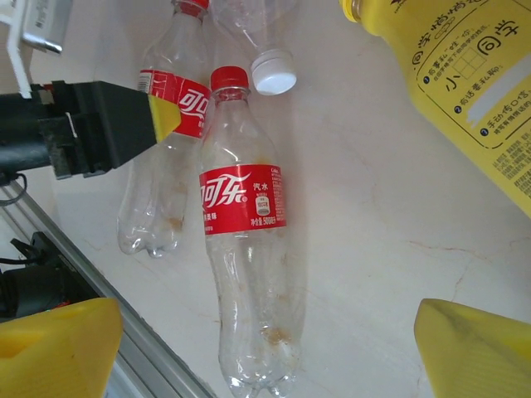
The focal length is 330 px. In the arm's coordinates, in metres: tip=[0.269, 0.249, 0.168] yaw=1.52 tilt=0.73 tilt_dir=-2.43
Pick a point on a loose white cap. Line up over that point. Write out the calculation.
Loose white cap: pixel (274, 79)
Where the gripper would land: (384, 255)
Gap right in the image ≈ -0.065 m
Gap up in the image ≈ 0.123 m
Image right, in the arm's axes = (cos(yaw), sin(yaw)) = (cos(1.52), sin(1.52)) = (0.051, 0.999)
Image up, in the arm's axes = (-sin(yaw), cos(yaw)) = (-0.999, 0.051)
Move = gap right * image right + gap up * image up = -0.065 * (0.051, 0.999) + 0.123 * (-0.999, 0.051) = (-0.126, -0.059) m
New position = tip + move = (0.269, 0.249) + (-0.126, -0.059) = (0.143, 0.190) m
Distance to move = sqrt((-0.126)^2 + (-0.059)^2) = 0.139 m
Already lined up (within 0.02 m)? 0.139 >= 0.02, so no
